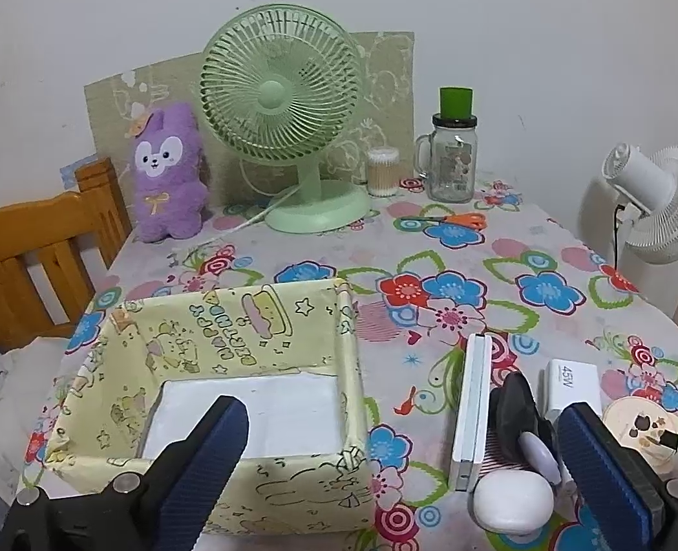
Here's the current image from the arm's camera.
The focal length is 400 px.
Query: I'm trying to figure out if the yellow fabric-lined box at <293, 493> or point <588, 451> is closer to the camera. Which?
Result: It looks like point <588, 451> is nearer.
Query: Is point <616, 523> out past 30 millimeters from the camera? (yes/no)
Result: Yes
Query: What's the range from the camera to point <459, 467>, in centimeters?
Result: 22.1 centimeters, roughly.
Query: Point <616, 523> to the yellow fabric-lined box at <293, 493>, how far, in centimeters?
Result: I get 15.7 centimeters.
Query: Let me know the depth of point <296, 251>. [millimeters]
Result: 543 millimeters.
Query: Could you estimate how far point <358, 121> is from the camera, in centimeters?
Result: Around 68.0 centimeters.
